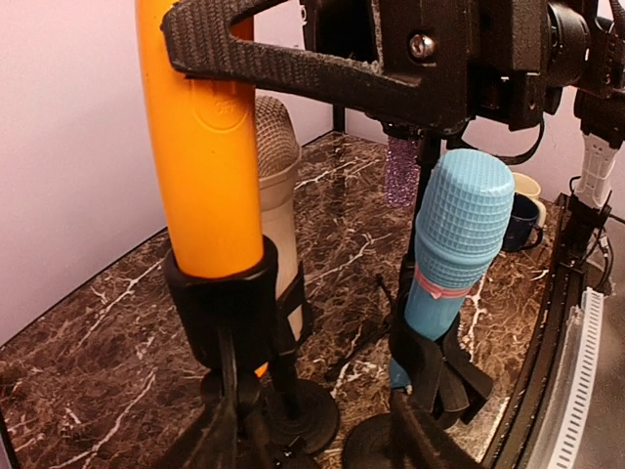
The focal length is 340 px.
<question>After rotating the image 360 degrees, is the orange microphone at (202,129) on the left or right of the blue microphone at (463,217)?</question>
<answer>Left</answer>
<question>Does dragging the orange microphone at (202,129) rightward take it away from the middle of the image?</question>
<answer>No</answer>
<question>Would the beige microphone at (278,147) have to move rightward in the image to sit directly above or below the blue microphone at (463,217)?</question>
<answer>Yes</answer>
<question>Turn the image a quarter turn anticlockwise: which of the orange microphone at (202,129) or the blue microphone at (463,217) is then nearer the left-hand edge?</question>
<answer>The orange microphone</answer>
